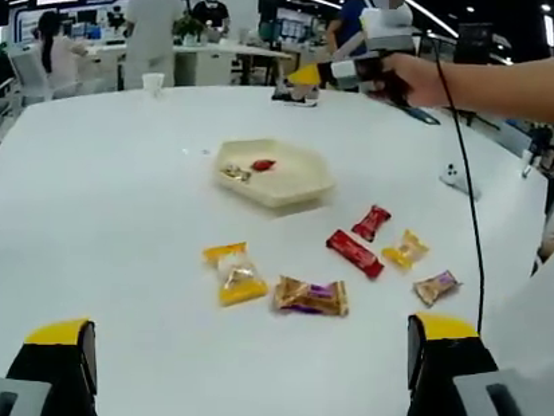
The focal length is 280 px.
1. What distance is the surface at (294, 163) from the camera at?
~21.9 inches
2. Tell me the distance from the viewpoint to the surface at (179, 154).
~20.6 inches
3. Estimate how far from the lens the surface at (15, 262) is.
~9.2 inches
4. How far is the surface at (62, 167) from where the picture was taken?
~16.3 inches
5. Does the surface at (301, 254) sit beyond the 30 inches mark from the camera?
no
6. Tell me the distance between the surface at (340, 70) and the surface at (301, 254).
~9.6 inches
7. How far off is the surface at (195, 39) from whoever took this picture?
~106.2 inches
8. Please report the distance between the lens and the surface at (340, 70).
~13.2 inches
